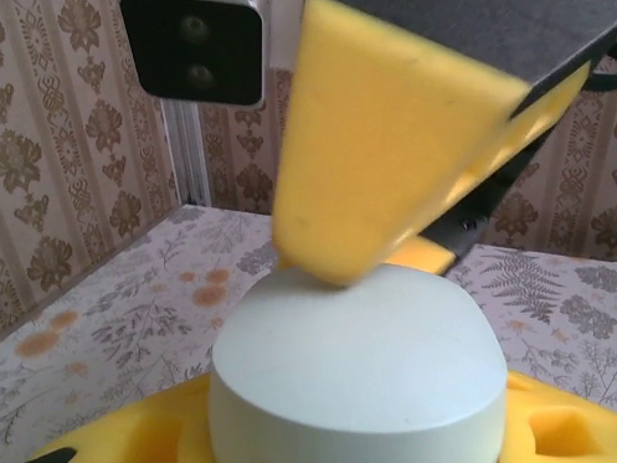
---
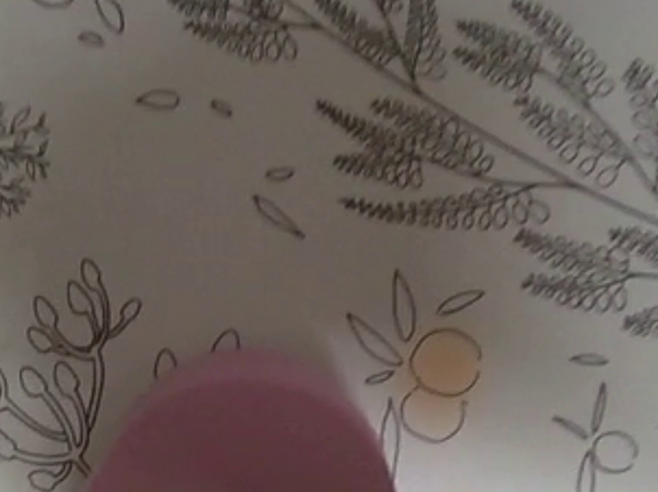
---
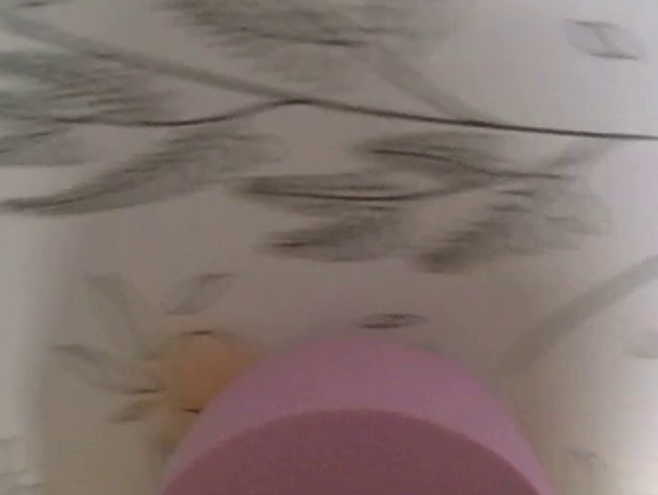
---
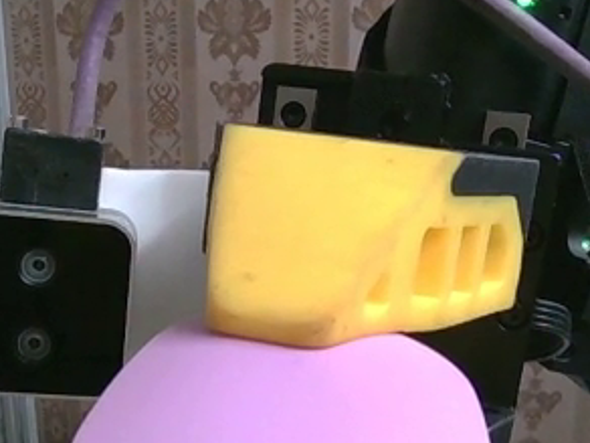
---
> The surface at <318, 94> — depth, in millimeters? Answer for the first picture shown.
Roughly 67 mm.
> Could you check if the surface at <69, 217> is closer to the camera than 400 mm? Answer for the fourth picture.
yes
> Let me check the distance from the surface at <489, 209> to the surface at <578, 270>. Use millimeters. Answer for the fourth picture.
My estimate is 124 mm.
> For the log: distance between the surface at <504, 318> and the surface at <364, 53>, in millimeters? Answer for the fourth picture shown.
Roughly 128 mm in a straight line.
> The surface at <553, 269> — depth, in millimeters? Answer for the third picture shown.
The depth is 85 mm.
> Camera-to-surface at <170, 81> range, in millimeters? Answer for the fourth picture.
The depth is 742 mm.
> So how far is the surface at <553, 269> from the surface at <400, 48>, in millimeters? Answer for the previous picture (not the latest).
Approximately 29 mm.
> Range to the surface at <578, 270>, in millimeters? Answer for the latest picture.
Estimated at 232 mm.
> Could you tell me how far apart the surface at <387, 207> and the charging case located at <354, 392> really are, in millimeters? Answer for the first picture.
Around 26 mm, point to point.
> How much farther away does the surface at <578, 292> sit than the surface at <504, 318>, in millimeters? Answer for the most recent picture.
Approximately 71 mm.
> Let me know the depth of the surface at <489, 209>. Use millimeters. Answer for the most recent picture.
It's roughly 121 mm from the lens.
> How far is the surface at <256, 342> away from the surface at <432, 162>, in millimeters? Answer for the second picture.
Estimated: 37 mm.
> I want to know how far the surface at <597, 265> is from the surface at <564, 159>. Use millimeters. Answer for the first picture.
Somewhere around 147 mm.
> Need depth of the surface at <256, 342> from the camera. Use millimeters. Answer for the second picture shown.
Somewhere near 127 mm.
